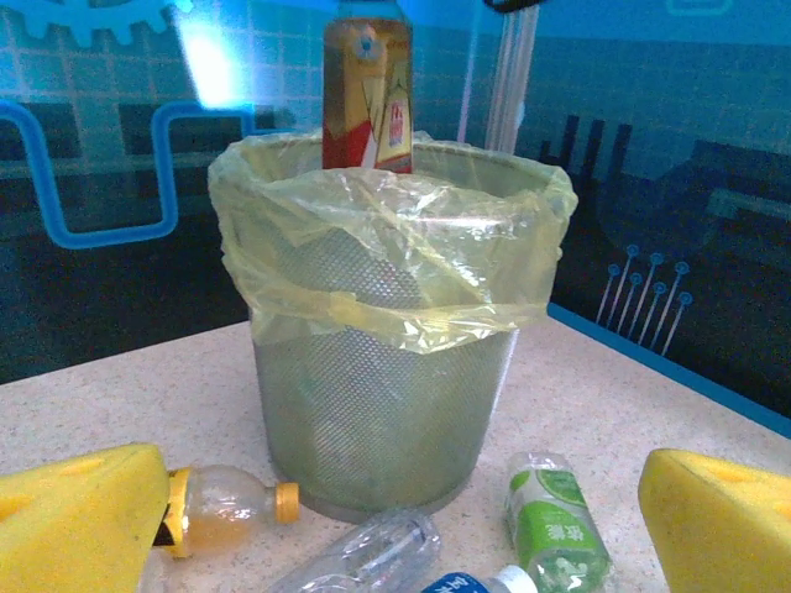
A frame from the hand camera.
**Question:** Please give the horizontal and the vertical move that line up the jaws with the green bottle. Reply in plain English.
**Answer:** Shift it 11.2 cm right and 23.9 cm down.

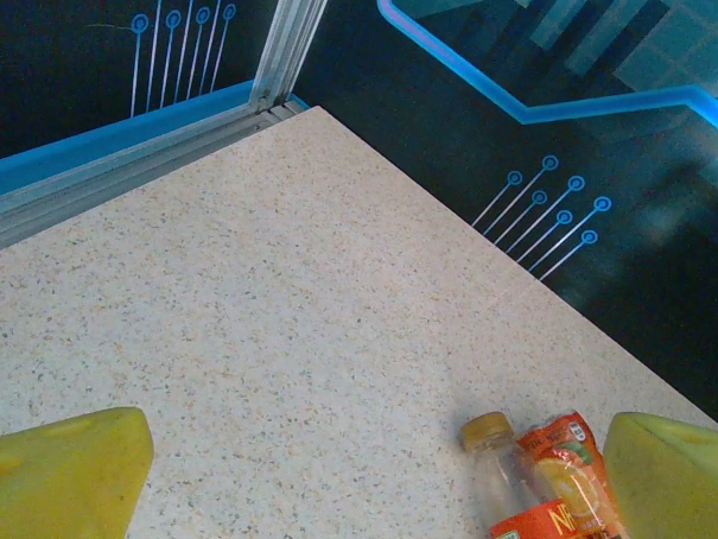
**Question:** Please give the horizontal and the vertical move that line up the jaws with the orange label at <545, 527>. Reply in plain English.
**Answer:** Shift it 11.3 cm right and 22.1 cm down.

